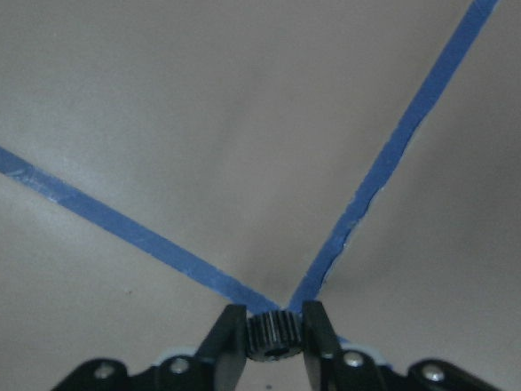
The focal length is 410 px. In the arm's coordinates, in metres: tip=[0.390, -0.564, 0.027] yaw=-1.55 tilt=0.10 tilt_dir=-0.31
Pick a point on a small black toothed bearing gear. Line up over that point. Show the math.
Small black toothed bearing gear: at (273, 331)
Spot straight below the gripper: (262, 301)
Gap right in the image ≈ 0.000 m
Gap up in the image ≈ 0.007 m (as if seen from straight overhead; perspective puts the point's pixel below the landing spot)
Image right, in the arm's axes = (cos(yaw), sin(yaw)) = (cos(-1.55), sin(-1.55)) = (0.021, -1.000)
Image up, in the arm's axes = (-sin(yaw), cos(yaw)) = (1.000, 0.021)
Move = gap right × image right + gap up × image up = 0.000 × (0.021, -1.000) + 0.007 × (1.000, 0.021) = (0.007, 0.000) m
Goal = tip + move = (0.390, -0.564) + (0.007, 0.000) = (0.397, -0.564) m
Length of the move = √(0.007² + 0.000²) = 0.007 m
Lined up before the move (within 0.02 m)? 0.007 < 0.02, so yes
